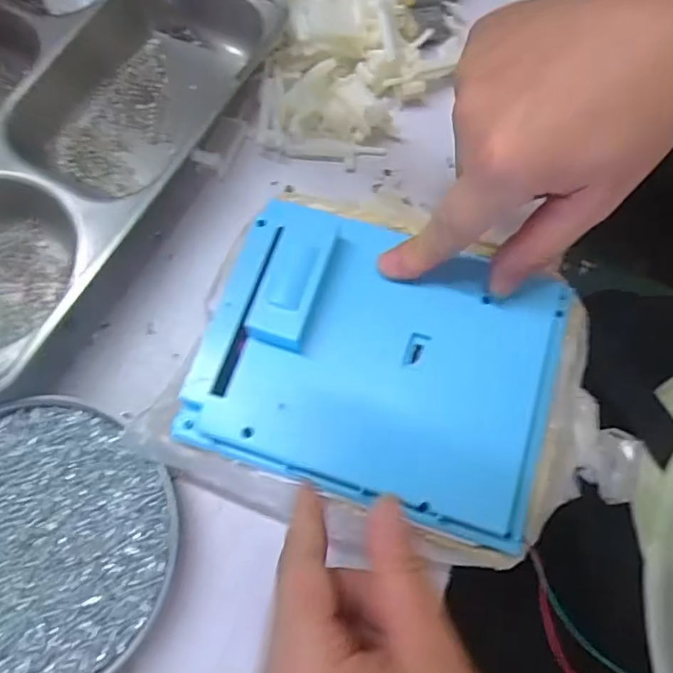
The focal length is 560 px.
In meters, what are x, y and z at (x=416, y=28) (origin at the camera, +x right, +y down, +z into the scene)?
(0.051, -0.195, 0.355)

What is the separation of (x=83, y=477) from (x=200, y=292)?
0.116 meters

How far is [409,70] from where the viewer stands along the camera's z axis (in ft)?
1.137

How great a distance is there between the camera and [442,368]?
0.254 meters

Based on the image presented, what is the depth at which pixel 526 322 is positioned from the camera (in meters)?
0.260

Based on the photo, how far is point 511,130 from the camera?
0.190 m

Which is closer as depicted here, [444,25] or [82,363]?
[82,363]

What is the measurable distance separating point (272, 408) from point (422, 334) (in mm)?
76

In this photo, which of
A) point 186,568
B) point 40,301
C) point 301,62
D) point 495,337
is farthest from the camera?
point 301,62

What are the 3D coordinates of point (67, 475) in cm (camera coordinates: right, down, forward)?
(-13.3, 6.9, 27.9)

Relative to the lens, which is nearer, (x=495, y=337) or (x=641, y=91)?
(x=641, y=91)

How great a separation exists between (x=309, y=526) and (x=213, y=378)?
78mm

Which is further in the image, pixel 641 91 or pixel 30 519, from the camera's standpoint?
pixel 30 519

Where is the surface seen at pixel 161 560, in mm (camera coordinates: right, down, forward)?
(-84, 107, 269)

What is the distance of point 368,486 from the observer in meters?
0.238

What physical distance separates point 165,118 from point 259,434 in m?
0.221

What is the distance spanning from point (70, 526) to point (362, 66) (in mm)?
304

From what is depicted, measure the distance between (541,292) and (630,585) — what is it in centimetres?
18.4

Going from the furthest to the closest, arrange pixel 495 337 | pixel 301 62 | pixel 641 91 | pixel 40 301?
pixel 301 62 → pixel 40 301 → pixel 495 337 → pixel 641 91

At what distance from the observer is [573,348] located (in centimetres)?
28.3

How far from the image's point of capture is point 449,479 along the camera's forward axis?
0.782 feet

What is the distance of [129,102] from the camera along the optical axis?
0.352m

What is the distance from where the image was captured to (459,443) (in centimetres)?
24.3
